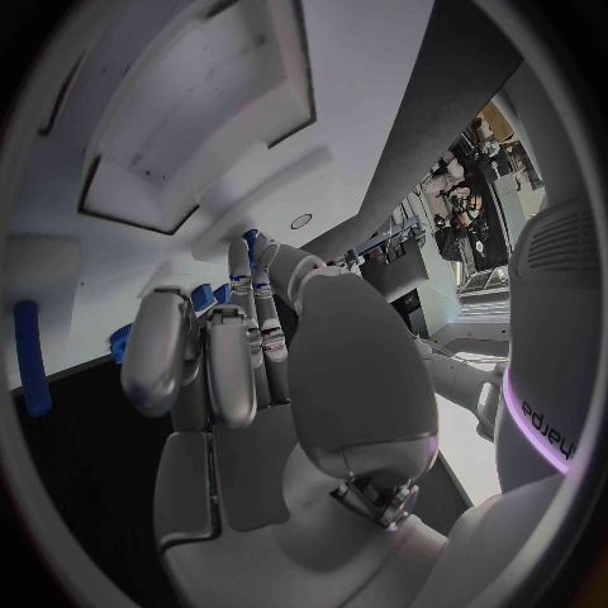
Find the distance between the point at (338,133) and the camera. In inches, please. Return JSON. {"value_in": 3.0}
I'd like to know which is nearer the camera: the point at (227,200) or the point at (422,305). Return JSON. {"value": "point at (227,200)"}
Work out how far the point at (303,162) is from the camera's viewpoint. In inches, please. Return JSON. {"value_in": 3.4}
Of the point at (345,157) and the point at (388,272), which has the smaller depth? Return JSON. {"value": "point at (345,157)"}
